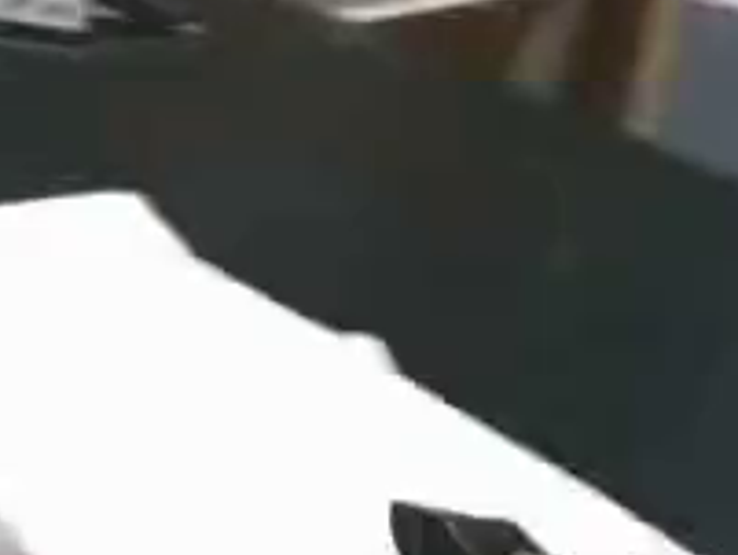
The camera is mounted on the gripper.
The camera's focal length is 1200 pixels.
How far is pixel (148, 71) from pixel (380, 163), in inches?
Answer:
about 5.7 in
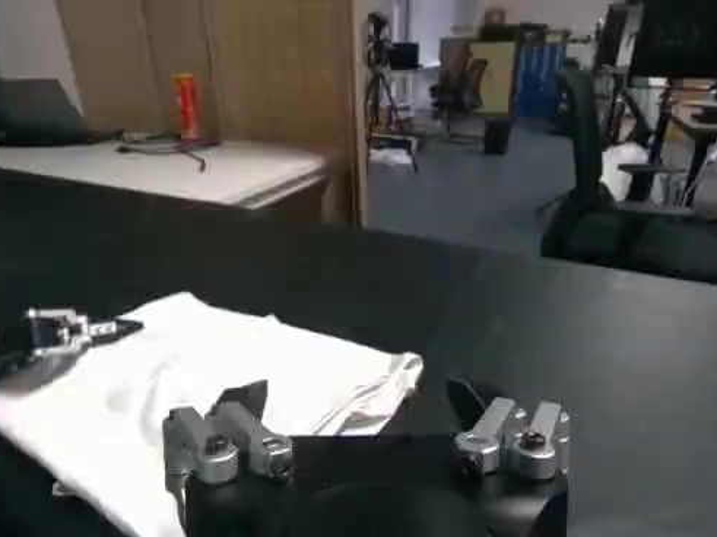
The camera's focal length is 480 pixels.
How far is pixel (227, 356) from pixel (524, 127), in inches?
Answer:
about 274.3 in
